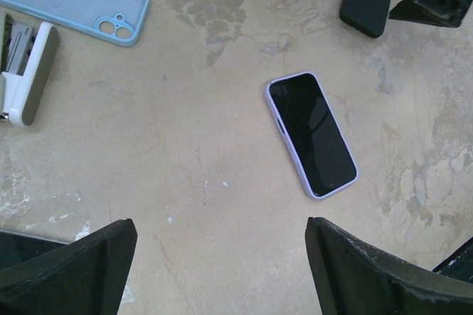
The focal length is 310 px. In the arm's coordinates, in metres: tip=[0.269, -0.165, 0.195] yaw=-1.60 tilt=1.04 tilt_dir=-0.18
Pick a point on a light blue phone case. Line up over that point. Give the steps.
Light blue phone case: pixel (94, 17)
Where the gripper would land: (185, 228)
Error right in the image ≈ -0.109 m
Error up in the image ≈ 0.224 m
Image right, in the arm's axes = (cos(yaw), sin(yaw)) = (cos(-1.60), sin(-1.60)) = (-0.029, -1.000)
Image up, in the arm's axes = (-sin(yaw), cos(yaw)) = (1.000, -0.029)
Move = error right * image right + error up * image up = -0.109 * (-0.029, -1.000) + 0.224 * (1.000, -0.029) = (0.227, 0.103) m
New position = tip + move = (0.269, -0.165) + (0.227, 0.103) = (0.496, -0.062) m
Distance to move = sqrt(0.227^2 + 0.103^2) = 0.249 m
Lined up before moving (within 0.02 m)? 0.249 >= 0.02, so no
